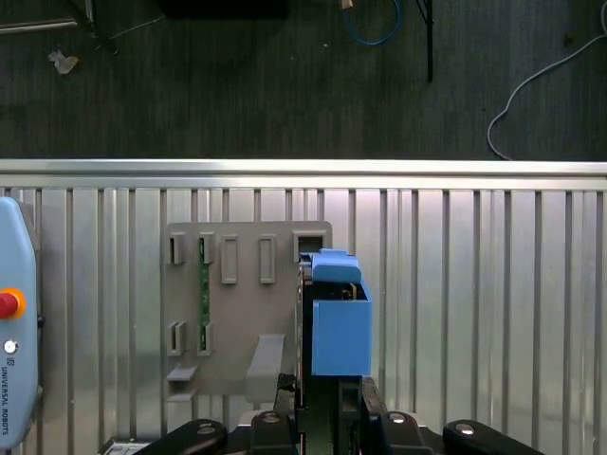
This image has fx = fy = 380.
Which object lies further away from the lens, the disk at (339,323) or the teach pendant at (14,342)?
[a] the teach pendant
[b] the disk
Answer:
[a] the teach pendant
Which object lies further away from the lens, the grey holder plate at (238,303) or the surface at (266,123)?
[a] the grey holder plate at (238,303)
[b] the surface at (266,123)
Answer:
[b] the surface at (266,123)
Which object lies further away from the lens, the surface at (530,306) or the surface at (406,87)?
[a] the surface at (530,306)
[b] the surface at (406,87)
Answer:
[b] the surface at (406,87)
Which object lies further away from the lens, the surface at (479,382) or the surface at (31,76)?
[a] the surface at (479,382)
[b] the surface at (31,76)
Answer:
[b] the surface at (31,76)
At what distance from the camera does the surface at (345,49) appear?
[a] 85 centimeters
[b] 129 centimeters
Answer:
[b] 129 centimeters
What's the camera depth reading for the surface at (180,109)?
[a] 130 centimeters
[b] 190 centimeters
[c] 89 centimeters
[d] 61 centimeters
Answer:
[a] 130 centimeters
